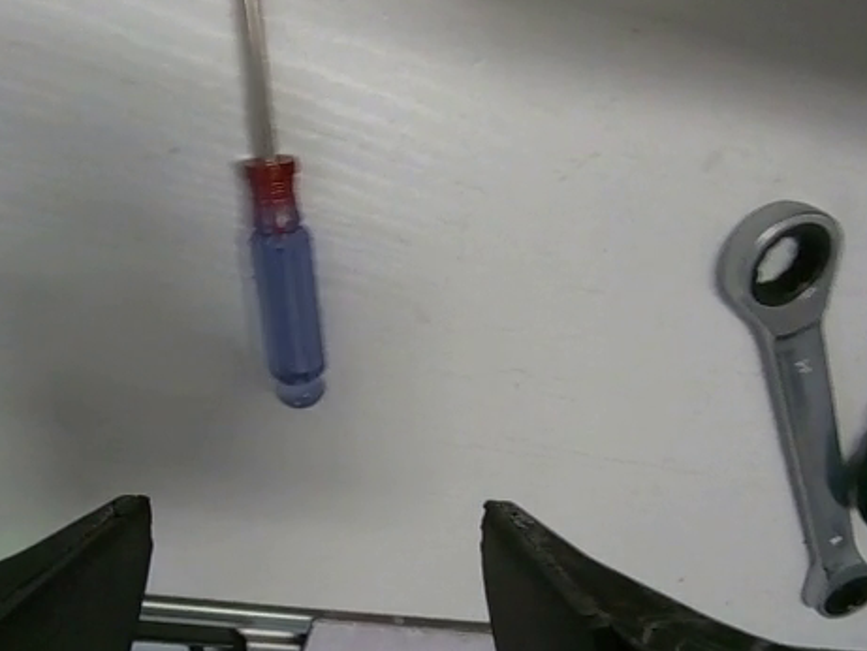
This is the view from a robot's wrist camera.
Q: How far do the arm's fingertips sit from the long wrench at (805, 397)?
Options: 9.1 inches | 17.1 inches
A: 9.1 inches
Q: Sideways move to line up with the thin blue-and-red screwdriver at (284, 313), please. I need it in inches.
A: Left by 0.4 inches.
Q: By how much should the gripper move forward to bring its tips level with the thin blue-and-red screwdriver at (284, 313)?
Options: 3.2 inches | 10.4 inches | 1.8 inches | 5.8 inches
A: 3.2 inches
